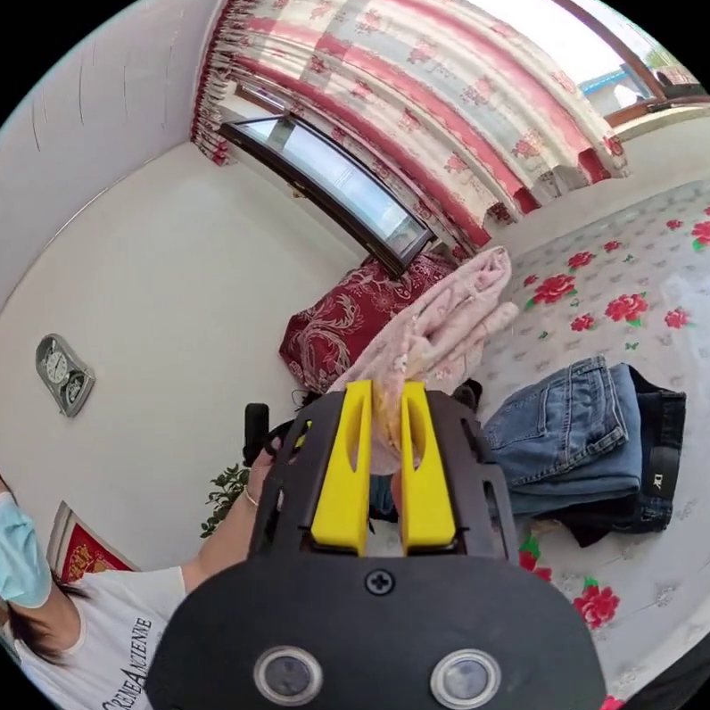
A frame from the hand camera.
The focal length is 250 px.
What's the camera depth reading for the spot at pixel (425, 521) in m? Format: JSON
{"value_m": 0.055}

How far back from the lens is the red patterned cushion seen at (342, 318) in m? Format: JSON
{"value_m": 1.108}

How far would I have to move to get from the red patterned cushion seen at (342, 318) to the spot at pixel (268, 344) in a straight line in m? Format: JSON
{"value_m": 0.529}

